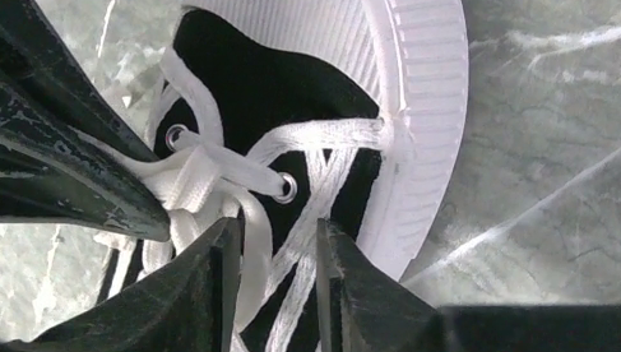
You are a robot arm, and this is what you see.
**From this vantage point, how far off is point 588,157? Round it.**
Roughly 6in from the viewpoint.

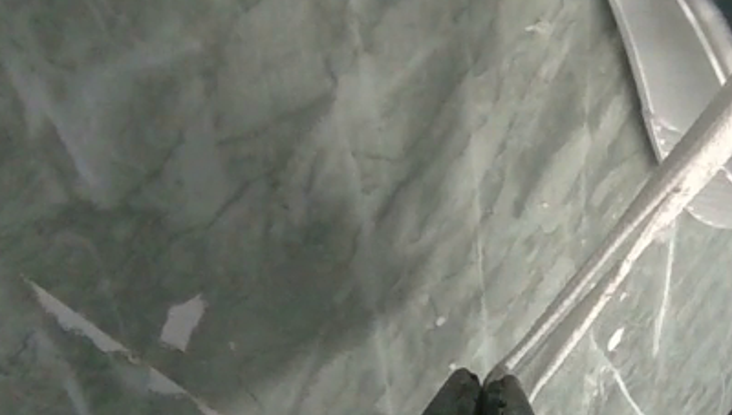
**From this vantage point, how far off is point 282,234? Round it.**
Roughly 5in from the viewpoint.

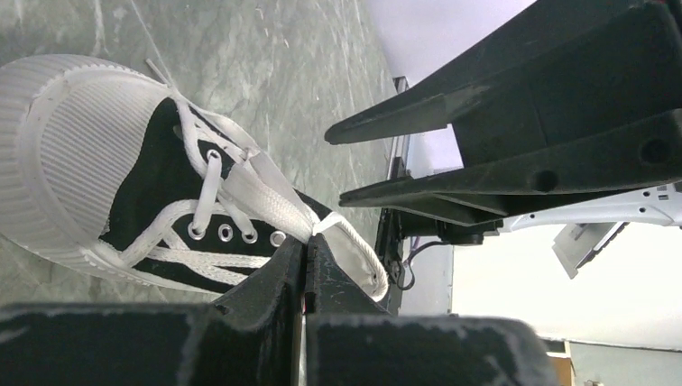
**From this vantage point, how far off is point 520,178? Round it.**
Roughly 6in from the viewpoint.

